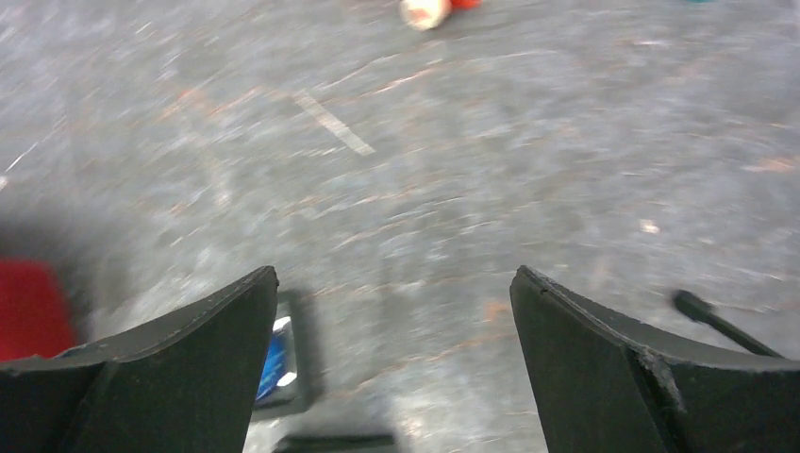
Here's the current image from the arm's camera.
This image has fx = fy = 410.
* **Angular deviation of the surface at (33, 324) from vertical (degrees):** 5
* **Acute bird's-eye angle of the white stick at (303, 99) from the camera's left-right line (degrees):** 41
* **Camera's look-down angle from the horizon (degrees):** 76
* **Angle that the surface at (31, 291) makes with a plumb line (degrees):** 1
